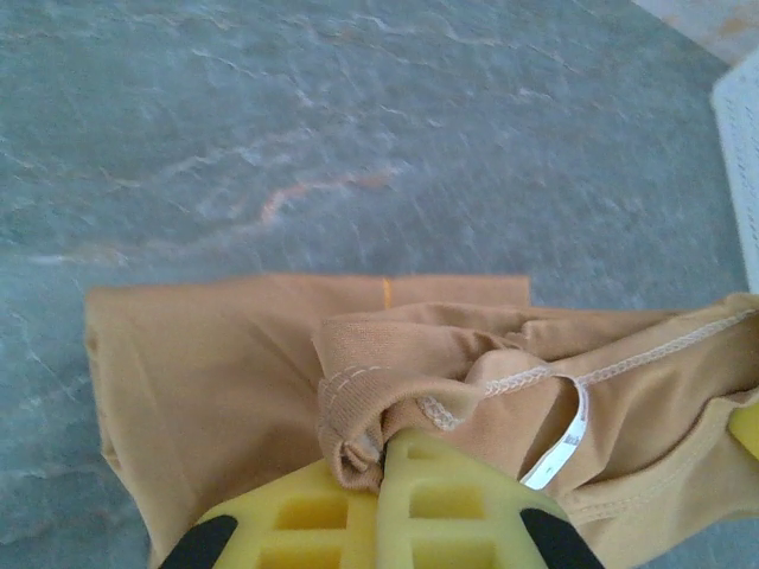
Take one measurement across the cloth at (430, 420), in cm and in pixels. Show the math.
Actual size ≈ 23.3 cm
Endpoints: (99, 419), (726, 422)
Apparent size = √((726 − 99)² + (422 − 419)²) = 627 px
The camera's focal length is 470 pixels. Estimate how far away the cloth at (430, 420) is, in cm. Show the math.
Depth = focal length × actual size / apparent size = 470 × 23.3 / 627 = 17.5 cm
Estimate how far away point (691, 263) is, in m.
0.417
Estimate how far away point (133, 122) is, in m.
0.203
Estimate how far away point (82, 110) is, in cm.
19.4
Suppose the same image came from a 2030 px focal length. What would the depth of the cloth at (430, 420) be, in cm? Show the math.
Depth = focal length × actual size / apparent size = 2030 × 23.3 / 627 = 75.4 cm
